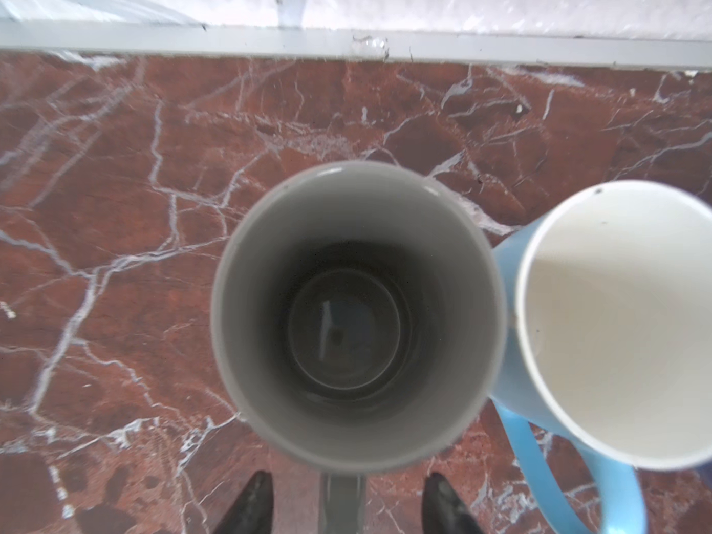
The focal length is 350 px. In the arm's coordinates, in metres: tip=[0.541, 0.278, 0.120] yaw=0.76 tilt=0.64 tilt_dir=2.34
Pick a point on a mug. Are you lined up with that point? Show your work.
Mug: pixel (640, 359)
Spot straight below the gripper: (338, 481)
Offset right in the image: about 0.120 m
Offset up in the image: about 0.032 m
Image right, in the arm's axes = (cos(yaw), sin(yaw)) = (cos(0.76), sin(0.76)) = (0.725, 0.689)
Image up, in the arm's axes = (-sin(yaw), cos(yaw)) = (-0.689, 0.725)
Move = offset right * image right + offset up * image up = 0.120 * (0.725, 0.689) + 0.032 * (-0.689, 0.725) = (0.065, 0.106) m
New position = tip + move = (0.541, 0.278) + (0.065, 0.106) = (0.606, 0.384) m
Length of the move = sqrt(0.065^2 + 0.106^2) = 0.124 m
Lined up (within 0.02 m)? 0.124 >= 0.02, so no
